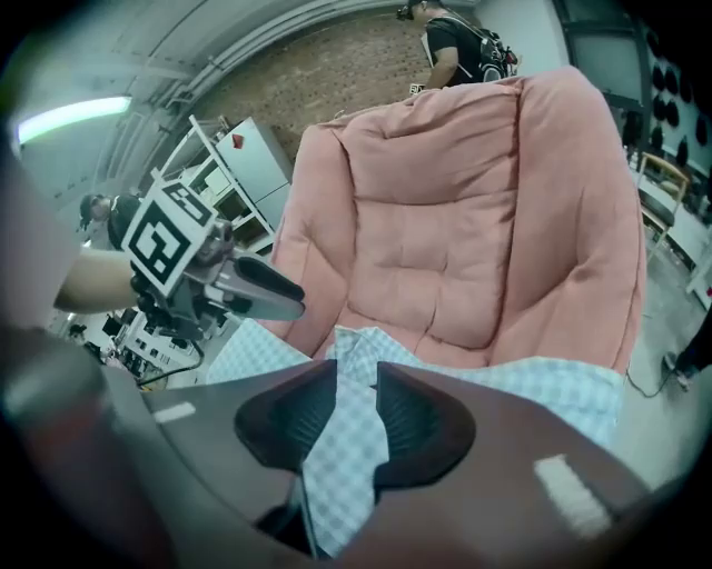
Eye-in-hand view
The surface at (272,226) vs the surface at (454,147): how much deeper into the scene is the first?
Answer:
1.756 m
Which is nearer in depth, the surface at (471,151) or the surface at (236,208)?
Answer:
the surface at (471,151)
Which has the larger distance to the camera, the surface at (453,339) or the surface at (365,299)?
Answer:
the surface at (365,299)
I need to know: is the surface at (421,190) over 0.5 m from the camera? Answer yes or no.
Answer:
no
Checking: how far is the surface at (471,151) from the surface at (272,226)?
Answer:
2.266 m
